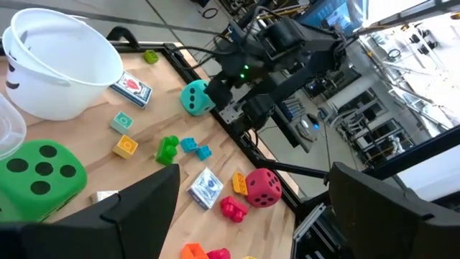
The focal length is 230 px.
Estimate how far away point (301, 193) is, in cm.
96.5
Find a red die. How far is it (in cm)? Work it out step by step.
Location: (262, 180)
Edge pixels: (263, 168), (263, 206)
Apparent size = 206 - 168 = 38 px
Real size ~ 10.5 cm
Depth = focal length * real size / apparent size = 230 * 10.5 / 38 = 63.6 cm
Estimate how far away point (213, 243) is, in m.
0.48
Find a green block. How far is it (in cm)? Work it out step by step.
Location: (167, 153)
Edge pixels: (163, 164), (172, 135)
Apparent size = sqrt((172 - 163)**2 + (164 - 135)**2) = 30 px
Real size ~ 6.5 cm
Depth = focal length * real size / apparent size = 230 * 6.5 / 30 = 49.8 cm
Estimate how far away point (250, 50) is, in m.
0.45
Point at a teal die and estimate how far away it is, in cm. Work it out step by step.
Location: (198, 104)
Edge pixels: (189, 83), (204, 113)
Apparent size = sqrt((204 - 189)**2 + (113 - 83)**2) = 34 px
Real size ~ 9.5 cm
Depth = focal length * real size / apparent size = 230 * 9.5 / 34 = 64.3 cm
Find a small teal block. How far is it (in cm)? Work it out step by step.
Location: (122, 121)
Edge pixels: (117, 130), (127, 115)
Apparent size = sqrt((127 - 117)**2 + (130 - 115)**2) = 18 px
Real size ~ 3.7 cm
Depth = focal length * real size / apparent size = 230 * 3.7 / 18 = 47.3 cm
